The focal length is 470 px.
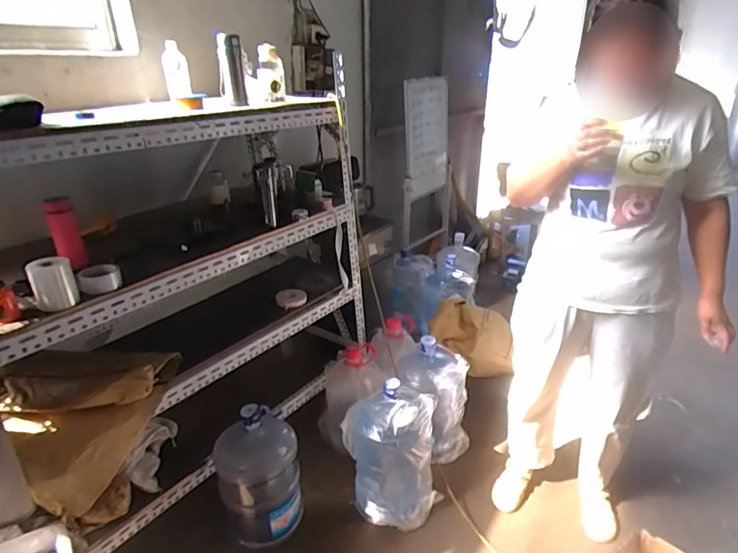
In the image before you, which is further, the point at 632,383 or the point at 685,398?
the point at 685,398

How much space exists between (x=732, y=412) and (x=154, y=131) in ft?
8.619

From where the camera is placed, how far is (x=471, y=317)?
231.7 centimetres

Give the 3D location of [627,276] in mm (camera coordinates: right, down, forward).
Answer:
(646, -1, 1173)

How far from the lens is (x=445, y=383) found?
5.722 feet

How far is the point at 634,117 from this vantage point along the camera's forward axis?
111.4cm

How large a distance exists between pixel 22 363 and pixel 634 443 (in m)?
2.131

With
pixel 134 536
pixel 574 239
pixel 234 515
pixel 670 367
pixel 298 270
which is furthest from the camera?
pixel 670 367

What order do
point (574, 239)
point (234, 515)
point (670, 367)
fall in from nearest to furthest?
point (574, 239), point (234, 515), point (670, 367)

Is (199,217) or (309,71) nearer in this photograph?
(199,217)

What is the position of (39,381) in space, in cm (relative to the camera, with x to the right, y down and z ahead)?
(-83.6, 26.8, 119.7)

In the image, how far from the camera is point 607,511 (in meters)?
1.561

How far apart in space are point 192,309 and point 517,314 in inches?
46.40

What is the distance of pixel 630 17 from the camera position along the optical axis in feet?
3.298

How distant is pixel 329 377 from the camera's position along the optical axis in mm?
1861

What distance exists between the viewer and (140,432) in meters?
1.246

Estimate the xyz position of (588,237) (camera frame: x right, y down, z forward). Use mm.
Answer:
(555, -99, 1186)

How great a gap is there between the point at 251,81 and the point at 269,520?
1358mm

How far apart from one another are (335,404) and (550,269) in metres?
1.028

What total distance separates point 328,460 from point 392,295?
3.220 ft

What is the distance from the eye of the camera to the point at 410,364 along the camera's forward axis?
1791 millimetres

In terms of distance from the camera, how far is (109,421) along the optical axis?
119.7 centimetres

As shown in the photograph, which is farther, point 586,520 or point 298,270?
point 298,270
